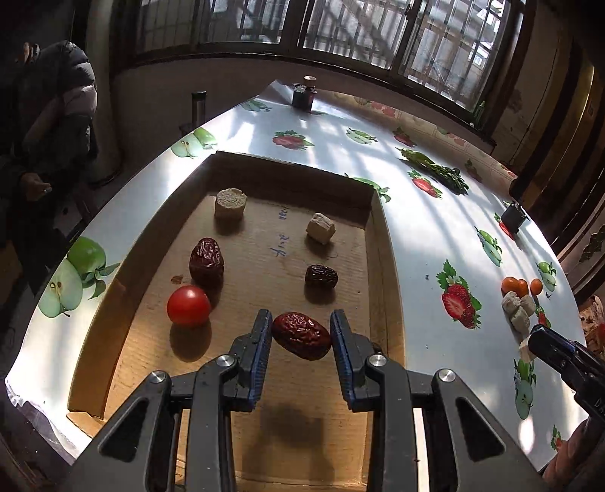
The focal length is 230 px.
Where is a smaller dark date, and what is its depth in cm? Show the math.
Location: (320, 275)
Edge pixels: (305, 274), (338, 279)
Span in the image = √((338 - 305)² + (279 - 274)²) = 33 px
Physical span ≈ 2.8 cm
Distance = focal length · physical span / span in the image = 230 · 2.8 / 33 = 19.5 cm
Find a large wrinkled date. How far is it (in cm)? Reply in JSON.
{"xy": [297, 332], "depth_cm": 11.5}
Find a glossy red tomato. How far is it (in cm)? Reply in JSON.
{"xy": [188, 308], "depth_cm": 13.9}
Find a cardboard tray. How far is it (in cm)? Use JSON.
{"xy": [301, 436], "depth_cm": 12.1}
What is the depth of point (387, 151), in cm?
45.6
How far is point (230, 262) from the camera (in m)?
0.197
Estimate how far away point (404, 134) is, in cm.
57.2
